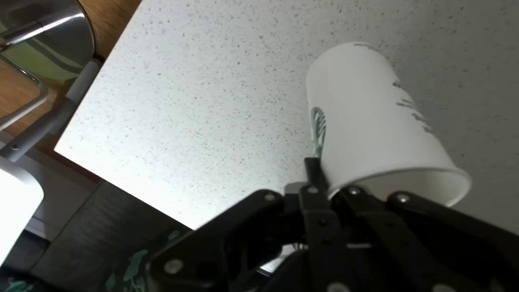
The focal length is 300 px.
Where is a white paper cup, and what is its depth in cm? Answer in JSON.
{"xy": [379, 149], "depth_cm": 13.0}
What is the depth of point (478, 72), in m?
0.333
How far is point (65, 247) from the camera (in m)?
1.367
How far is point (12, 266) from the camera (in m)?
1.482
